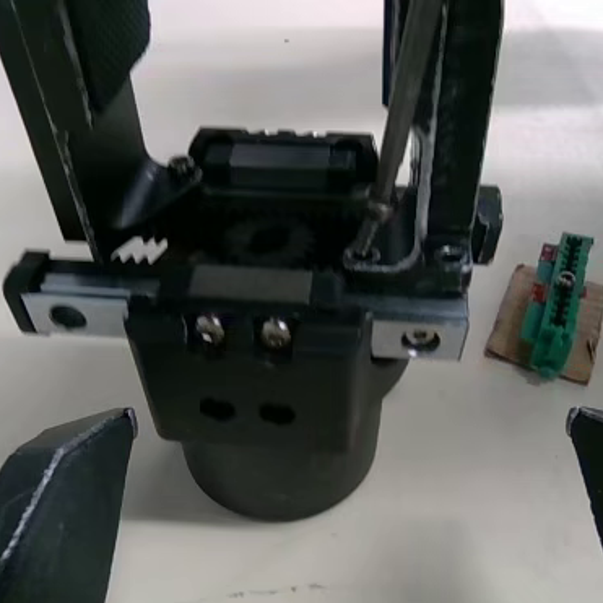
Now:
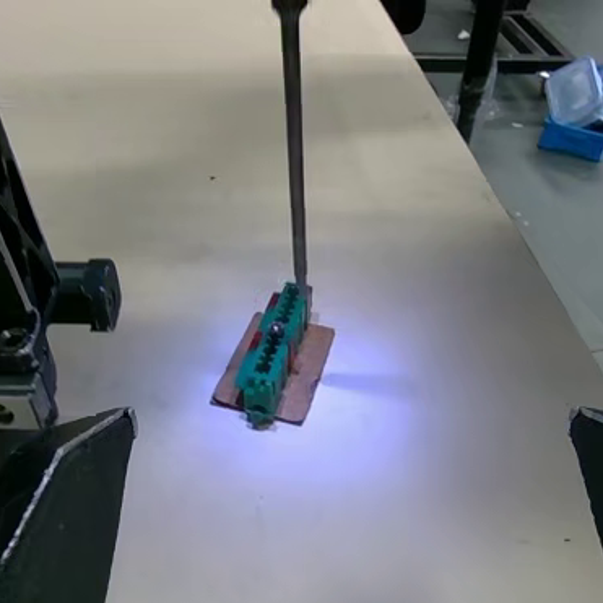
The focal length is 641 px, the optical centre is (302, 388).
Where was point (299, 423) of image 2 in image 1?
[585, 383]
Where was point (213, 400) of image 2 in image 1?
[489, 353]
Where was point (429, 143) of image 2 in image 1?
out of view
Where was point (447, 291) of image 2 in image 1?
out of view
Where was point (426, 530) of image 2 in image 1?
out of view
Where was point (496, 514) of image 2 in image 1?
out of view
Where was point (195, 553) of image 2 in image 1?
[504, 505]
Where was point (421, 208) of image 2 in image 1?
out of view
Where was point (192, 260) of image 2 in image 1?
hidden
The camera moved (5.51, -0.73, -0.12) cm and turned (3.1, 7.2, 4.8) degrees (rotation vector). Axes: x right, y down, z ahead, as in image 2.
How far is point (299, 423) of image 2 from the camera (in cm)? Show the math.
Match in image 1: (585, 383)
Lens distortion: small
Without the rotation = (585, 383) rotated by (-3.1, -7.2, -4.8) degrees = (494, 398)
Parallax in x = 494 - 299 = 195 px
Pixels from centre = 494 - 302 = 192 px
Depth = (focal length * move right - pixels from centre * move ahead) / parallax = (641 * 5.51 - 192 * (-0.12)) / 195 = (3531.91 - (-23.04)) / 195 = 3554.95 / 195 = 18.2 cm
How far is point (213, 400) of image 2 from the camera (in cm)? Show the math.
Match in image 1: (489, 353)
Lens distortion: small
Without the rotation = (489, 353) rotated by (-3.1, -7.2, -4.8) degrees = (402, 376)
Parallax in x = 402 - 213 = 189 px
Pixels from centre = 402 - 302 = 100 px
Depth = (focal length * move right - pixels from centre * move ahead) / parallax = (641 * 5.51 - 100 * (-0.12)) / 189 = (3531.91 - (-12)) / 189 = 3543.91 / 189 = 18.8 cm
